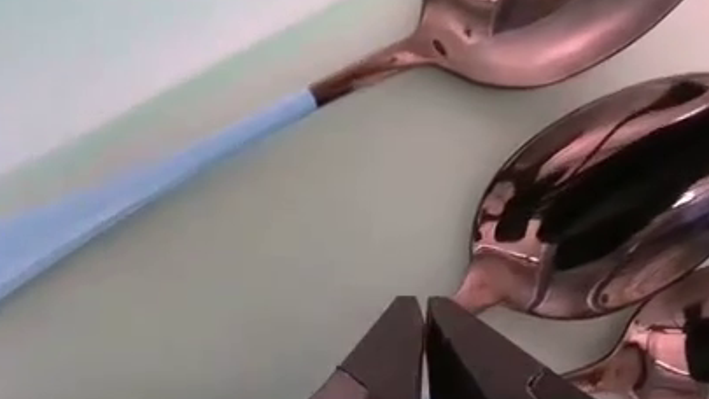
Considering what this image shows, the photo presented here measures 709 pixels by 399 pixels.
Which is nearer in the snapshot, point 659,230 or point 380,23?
point 659,230

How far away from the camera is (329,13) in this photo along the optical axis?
13.2cm

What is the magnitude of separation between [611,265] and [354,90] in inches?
2.60

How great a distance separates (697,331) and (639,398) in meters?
0.018

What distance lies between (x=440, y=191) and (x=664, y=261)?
4.9 centimetres

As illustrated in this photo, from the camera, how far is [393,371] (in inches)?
2.87

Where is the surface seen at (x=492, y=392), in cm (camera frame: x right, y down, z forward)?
(1.7, 2.4, 6.8)

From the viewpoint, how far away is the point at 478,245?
0.118m

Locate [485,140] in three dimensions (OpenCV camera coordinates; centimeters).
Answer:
(3.0, -1.3, 12.9)

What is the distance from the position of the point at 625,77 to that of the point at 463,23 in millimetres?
43

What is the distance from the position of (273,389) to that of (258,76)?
6.9cm

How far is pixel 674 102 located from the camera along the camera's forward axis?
110 millimetres

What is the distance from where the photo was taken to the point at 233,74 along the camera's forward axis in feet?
0.425

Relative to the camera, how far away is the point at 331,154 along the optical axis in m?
0.128

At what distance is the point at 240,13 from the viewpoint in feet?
0.439

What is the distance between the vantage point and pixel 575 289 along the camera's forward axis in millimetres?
115

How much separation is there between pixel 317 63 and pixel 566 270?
6.9cm

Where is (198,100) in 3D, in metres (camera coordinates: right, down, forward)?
(-0.034, -0.022, 0.128)

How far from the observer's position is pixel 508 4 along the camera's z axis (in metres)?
0.117
